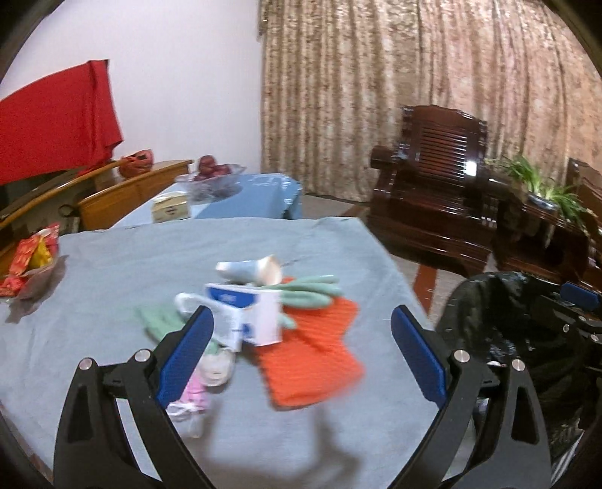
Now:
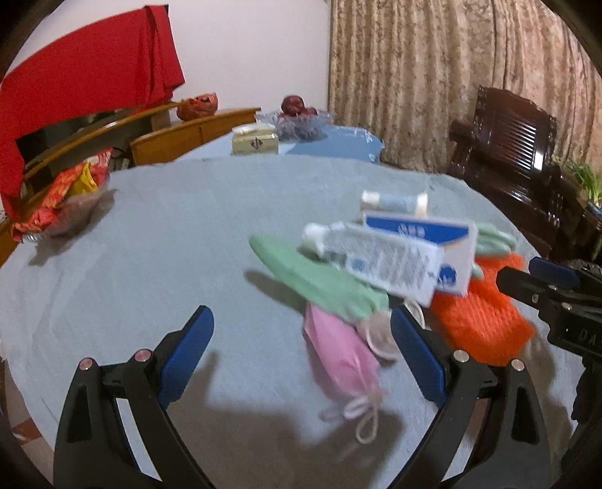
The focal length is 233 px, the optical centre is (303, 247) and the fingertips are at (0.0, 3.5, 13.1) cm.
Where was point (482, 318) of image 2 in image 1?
[296, 361]
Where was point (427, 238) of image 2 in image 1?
[234, 303]
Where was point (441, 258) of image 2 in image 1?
[243, 318]
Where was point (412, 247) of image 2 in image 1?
[224, 311]
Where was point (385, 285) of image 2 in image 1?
[216, 337]
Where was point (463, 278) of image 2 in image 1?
[260, 332]
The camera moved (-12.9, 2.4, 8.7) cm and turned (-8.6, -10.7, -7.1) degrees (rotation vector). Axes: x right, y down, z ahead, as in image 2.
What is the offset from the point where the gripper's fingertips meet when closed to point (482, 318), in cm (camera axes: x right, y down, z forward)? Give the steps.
Match in image 1: (296, 361)
Lens distortion: too large to triangulate
Depth ≈ 14.7 cm
Right of the camera ≈ 15.3 cm
Down from the camera ≈ 6.1 cm
Offset = (right, down, depth) - fingertips = (15.3, 6.1, 14.7) - (0.0, 3.5, 13.1) = (15.3, 2.6, 1.6) cm
Between the fingers? no
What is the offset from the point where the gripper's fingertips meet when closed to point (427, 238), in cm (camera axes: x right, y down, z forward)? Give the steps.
Match in image 1: (234, 303)
Lens distortion: too large to triangulate
Depth ≈ 16.3 cm
Right of the camera ≈ 9.7 cm
Down from the camera ≈ -0.7 cm
Offset = (right, down, depth) - fingertips = (9.7, -0.7, 16.3) - (0.0, 3.5, 13.1) = (9.7, -4.2, 3.2) cm
Between the fingers? no
